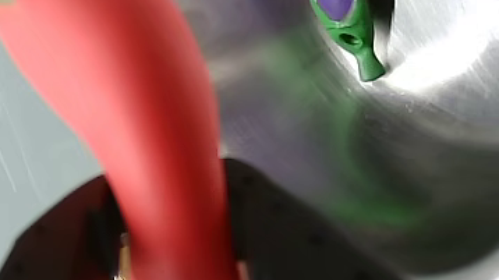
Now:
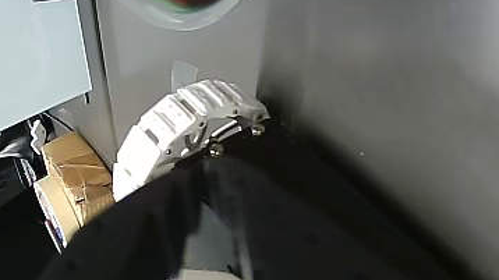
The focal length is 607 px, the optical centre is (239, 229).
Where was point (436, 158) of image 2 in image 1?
out of view
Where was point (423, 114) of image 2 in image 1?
out of view
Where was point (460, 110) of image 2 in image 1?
out of view
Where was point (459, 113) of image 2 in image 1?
out of view
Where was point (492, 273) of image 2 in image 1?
out of view
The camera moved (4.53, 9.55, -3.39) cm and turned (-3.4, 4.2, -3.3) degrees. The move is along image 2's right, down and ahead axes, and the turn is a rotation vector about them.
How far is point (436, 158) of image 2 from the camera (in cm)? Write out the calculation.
Same point in image 1: out of view, so can't triangulate
Estimated depth ≈ 29.8 cm
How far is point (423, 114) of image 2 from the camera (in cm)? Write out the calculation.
Same point in image 1: out of view, so can't triangulate
Estimated depth ≈ 29.3 cm
